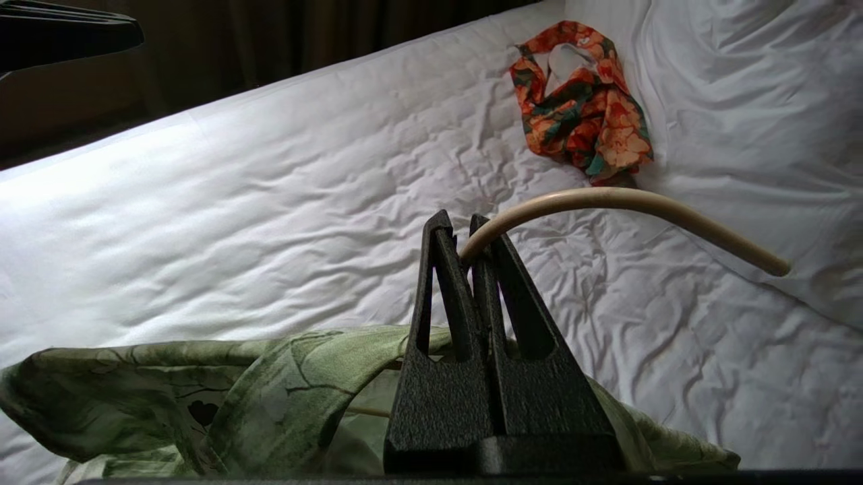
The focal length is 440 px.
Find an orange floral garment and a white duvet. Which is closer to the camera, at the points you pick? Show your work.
Orange floral garment: at (585, 126), depth ≈ 83.6 cm
White duvet: at (223, 226), depth ≈ 65.6 cm
Depths: 65.6 < 83.6
Closer: white duvet
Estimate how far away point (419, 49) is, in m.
0.98
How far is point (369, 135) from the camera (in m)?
0.81
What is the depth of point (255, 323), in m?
0.59
